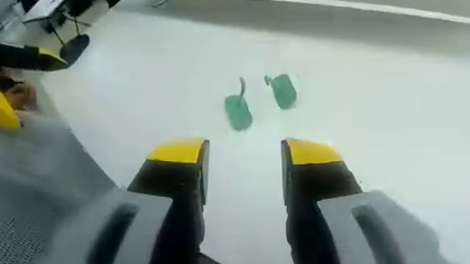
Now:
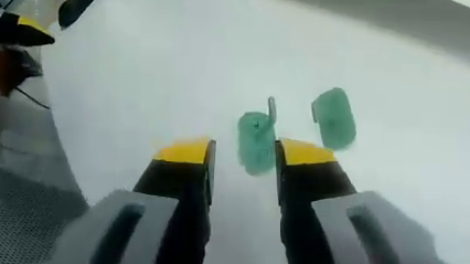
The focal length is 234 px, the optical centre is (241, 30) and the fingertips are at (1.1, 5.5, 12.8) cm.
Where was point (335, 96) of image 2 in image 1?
[283, 76]
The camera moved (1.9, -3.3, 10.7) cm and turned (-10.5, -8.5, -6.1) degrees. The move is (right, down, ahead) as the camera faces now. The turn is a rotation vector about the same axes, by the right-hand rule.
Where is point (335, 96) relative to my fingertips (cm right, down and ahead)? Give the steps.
Match in image 1: (283, 76)
Lens distortion: too large to triangulate
Depth ≈ 15.0 cm
Right of the camera ≈ 6.6 cm
Down from the camera ≈ 4.6 cm
Offset = (right, down, depth) - fingertips = (6.6, 4.6, 15.0) - (1.1, 5.5, 12.8) = (5.5, -0.9, 2.2) cm
Is that point where the fingertips would close? no
